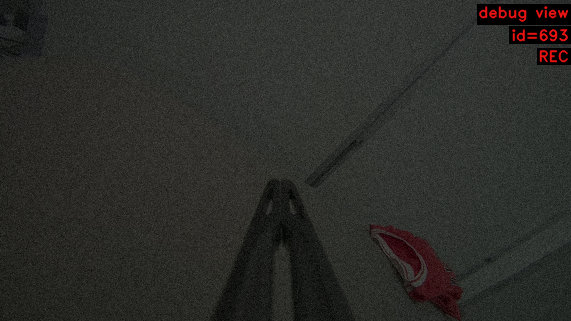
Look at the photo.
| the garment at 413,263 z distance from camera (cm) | 46.0 |
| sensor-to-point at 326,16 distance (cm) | 59.0 |
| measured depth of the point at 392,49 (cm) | 63.8 |
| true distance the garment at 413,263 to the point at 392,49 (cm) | 59.0 |
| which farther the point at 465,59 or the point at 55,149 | point at 465,59 |
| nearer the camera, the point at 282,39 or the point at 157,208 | point at 157,208 |
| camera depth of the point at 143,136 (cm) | 27.6 |
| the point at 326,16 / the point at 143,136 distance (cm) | 57.3 |
